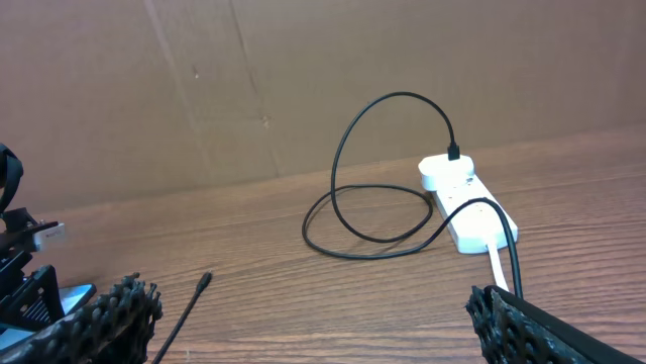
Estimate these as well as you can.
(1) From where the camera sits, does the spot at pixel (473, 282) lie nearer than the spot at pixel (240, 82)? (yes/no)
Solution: yes
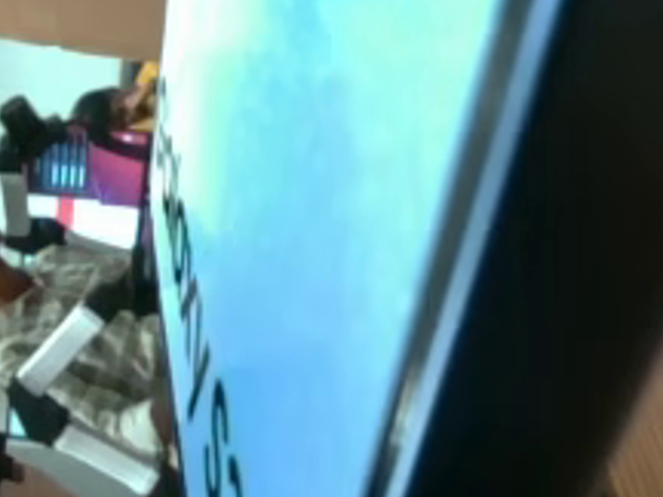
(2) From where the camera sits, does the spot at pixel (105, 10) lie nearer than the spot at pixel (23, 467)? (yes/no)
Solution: no
